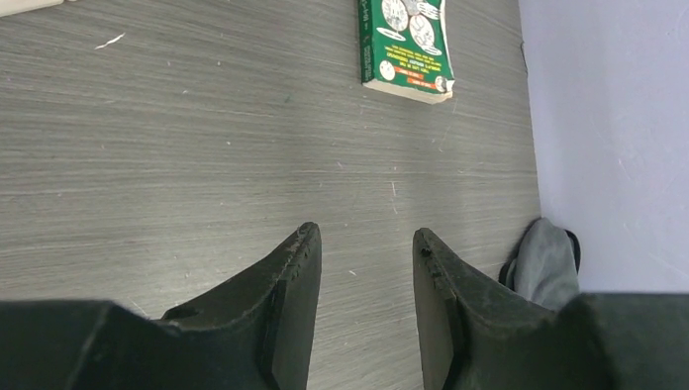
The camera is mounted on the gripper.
The distance separating the green book located at (404, 22) and the spot at pixel (6, 240) is roughly 43.4 centimetres.
The spot at pixel (113, 18) lies at a distance from the spot at pixel (11, 245) of about 17.5 centimetres.
The camera is separated from the spot at pixel (11, 245) by 27.9 centimetres.
A straight line from the spot at pixel (65, 18) to the spot at pixel (215, 168) would be 14.7 centimetres long.
The Euclidean distance from the spot at pixel (525, 149) to the spot at pixel (356, 295) measures 44.8 centimetres.
In this image, the depth of the green book located at (404, 22) is roughly 50.7 centimetres.
The distance between the lens and the spot at pixel (6, 240) is 27.7 centimetres.
